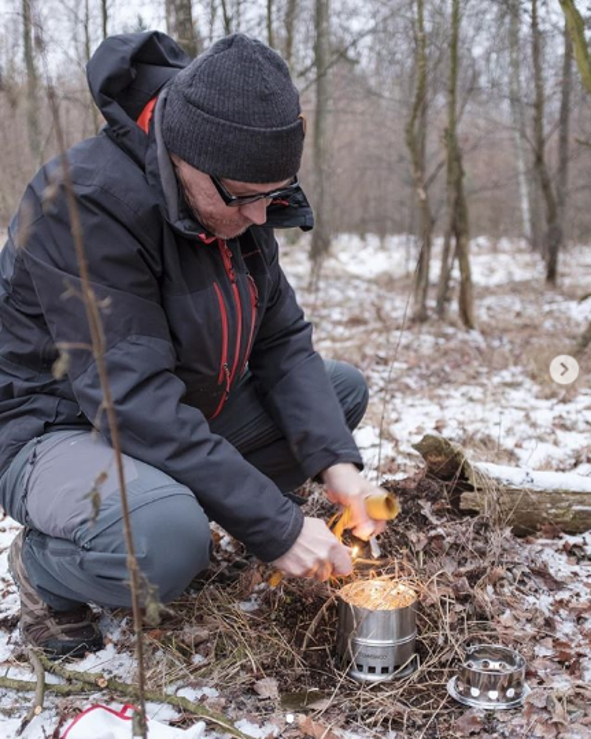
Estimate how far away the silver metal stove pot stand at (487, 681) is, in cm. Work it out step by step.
Endpoints: (446, 686), (526, 686)
Physical span ≈ 23.1 cm
Apparent span = 526 - 446 = 80 px
Focal length ≈ 740 px
Distance = focal length · physical span / apparent span = 740 · 23.1 / 80 = 213.7 cm
